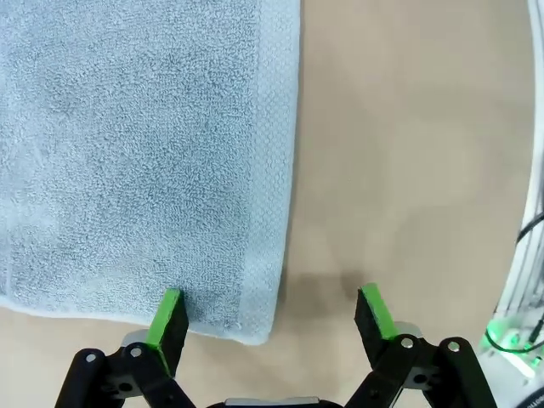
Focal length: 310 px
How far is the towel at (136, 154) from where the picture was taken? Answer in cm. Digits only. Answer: 12.6
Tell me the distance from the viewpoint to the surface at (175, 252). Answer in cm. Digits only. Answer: 13.9
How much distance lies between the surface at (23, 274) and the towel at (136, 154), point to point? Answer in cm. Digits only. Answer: 10.8
